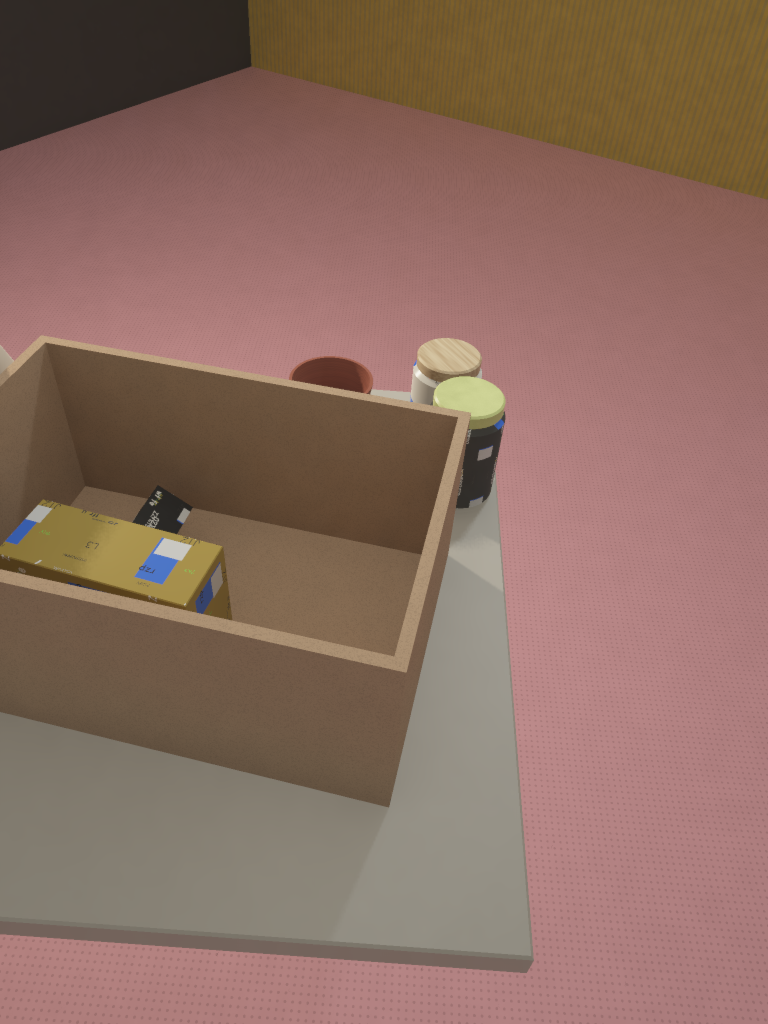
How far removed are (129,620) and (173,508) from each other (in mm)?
242

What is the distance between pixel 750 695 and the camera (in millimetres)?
1598

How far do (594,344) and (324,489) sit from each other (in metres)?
2.019

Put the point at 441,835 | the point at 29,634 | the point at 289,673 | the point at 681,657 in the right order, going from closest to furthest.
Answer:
the point at 289,673
the point at 29,634
the point at 441,835
the point at 681,657

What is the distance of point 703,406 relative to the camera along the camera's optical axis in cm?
232.0

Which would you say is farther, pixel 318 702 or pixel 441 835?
pixel 441 835

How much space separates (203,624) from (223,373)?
0.867ft

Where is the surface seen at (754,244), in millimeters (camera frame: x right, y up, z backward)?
(1475, 1065, -3145)

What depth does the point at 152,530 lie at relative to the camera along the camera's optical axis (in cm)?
61.9

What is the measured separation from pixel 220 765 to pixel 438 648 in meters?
0.204

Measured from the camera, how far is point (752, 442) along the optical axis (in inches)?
86.90

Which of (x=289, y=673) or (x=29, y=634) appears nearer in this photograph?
(x=289, y=673)

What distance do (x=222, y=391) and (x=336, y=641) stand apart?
0.769 ft

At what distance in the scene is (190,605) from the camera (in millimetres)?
576

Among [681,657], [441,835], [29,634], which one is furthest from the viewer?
[681,657]

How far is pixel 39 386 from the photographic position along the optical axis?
0.685m

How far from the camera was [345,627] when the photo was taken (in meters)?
0.687

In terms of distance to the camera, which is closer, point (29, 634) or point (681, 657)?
point (29, 634)

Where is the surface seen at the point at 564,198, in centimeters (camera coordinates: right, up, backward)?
(77.1, 133.8, -337.3)

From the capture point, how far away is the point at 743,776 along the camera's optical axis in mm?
1468

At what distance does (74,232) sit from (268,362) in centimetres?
111.7

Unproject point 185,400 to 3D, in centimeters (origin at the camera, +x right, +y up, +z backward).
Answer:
(-17.3, 9.7, -69.0)

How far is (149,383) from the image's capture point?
0.686 metres
